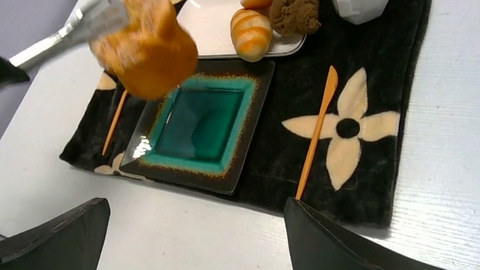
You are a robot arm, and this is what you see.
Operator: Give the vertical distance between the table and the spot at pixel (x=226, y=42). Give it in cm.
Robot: 2.6 centimeters.
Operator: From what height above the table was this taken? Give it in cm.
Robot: 39.4 centimeters.
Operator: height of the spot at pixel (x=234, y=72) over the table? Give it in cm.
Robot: 2.4 centimeters.
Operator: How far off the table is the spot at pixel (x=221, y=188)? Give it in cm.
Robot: 2.7 centimeters.
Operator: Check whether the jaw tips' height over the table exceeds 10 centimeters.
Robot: Yes.
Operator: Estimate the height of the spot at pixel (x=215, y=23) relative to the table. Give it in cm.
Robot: 2.6 centimeters.
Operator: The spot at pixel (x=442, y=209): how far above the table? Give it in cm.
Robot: 0.0 centimeters.
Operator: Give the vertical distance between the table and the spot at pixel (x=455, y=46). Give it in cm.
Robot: 0.0 centimeters.
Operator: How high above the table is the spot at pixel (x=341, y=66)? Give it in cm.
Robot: 1.9 centimeters.
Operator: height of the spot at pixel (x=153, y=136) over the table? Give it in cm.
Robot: 2.0 centimeters.
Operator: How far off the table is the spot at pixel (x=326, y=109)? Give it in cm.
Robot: 1.7 centimeters.
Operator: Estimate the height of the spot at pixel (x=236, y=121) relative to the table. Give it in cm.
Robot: 1.8 centimeters.
